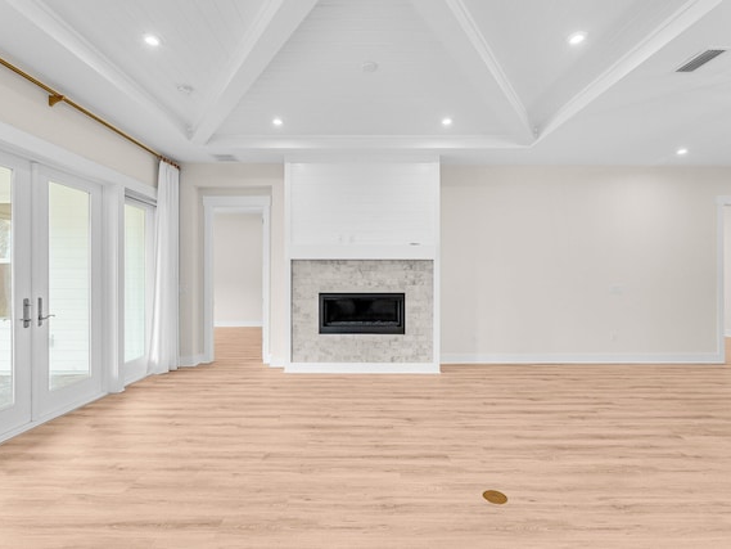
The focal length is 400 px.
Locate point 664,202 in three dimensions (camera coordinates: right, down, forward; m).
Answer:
(4.20, -1.01, 5.68)

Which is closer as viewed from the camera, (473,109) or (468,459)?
(468,459)

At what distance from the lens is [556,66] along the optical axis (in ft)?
11.4

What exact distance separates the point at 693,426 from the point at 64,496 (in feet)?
14.6

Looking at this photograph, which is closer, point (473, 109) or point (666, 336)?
point (473, 109)

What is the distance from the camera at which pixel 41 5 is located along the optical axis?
96.7 inches

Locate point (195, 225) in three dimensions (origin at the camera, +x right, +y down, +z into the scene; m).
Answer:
(-2.32, -0.67, 5.47)

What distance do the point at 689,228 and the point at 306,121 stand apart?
545cm

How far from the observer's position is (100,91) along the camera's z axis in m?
3.35

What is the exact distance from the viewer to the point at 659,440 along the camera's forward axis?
2995mm

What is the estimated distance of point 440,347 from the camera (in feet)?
17.6

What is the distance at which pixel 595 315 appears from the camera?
222 inches

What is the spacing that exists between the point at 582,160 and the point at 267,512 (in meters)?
5.50

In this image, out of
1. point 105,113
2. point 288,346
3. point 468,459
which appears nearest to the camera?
point 468,459

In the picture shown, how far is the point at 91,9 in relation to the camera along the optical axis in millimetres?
2582

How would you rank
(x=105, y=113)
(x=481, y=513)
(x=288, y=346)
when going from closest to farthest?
(x=481, y=513), (x=105, y=113), (x=288, y=346)

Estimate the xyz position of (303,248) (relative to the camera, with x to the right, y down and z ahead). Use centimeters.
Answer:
(-79, -33, 514)

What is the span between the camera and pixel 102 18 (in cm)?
267

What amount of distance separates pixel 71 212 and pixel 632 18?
15.9ft

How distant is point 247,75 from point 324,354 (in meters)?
3.26

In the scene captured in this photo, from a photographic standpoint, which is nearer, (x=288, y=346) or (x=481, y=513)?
(x=481, y=513)

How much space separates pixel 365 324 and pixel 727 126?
4521 millimetres

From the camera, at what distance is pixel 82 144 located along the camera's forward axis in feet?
12.2
